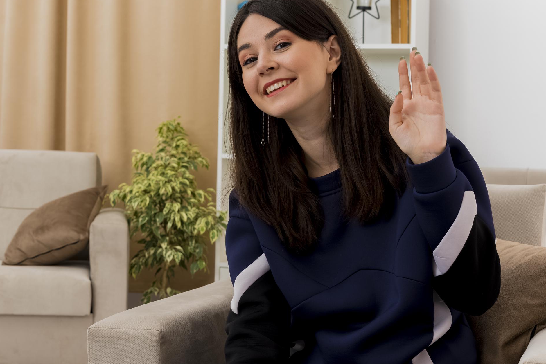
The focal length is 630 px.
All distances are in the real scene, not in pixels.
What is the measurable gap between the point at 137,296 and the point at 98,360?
8.41ft

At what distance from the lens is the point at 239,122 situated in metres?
1.30

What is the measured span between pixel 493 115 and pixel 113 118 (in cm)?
205

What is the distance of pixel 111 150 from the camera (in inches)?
139

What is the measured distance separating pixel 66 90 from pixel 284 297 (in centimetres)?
274

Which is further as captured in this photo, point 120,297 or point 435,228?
point 120,297

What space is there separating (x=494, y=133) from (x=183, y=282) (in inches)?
73.0

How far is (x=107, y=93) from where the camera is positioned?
3526 mm

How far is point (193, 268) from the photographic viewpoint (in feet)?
10.2

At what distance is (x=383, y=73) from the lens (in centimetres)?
333

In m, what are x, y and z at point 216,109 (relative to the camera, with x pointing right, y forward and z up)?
(-0.32, 3.54, 0.41)

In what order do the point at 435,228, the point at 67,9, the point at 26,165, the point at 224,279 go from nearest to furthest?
the point at 435,228, the point at 224,279, the point at 26,165, the point at 67,9

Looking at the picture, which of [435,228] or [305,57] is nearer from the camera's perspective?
[435,228]

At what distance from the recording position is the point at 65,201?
2.72 metres

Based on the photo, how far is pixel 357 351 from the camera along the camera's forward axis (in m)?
1.04

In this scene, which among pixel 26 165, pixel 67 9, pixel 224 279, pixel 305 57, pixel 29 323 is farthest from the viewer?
pixel 67 9

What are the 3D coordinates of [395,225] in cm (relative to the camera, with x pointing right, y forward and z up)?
(21, 107, -7)

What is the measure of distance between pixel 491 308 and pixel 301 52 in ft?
1.97

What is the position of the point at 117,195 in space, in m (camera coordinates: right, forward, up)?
(-0.79, 3.13, -0.07)

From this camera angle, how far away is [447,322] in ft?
3.43

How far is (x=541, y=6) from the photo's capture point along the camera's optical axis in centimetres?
320

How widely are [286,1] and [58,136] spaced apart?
9.11ft
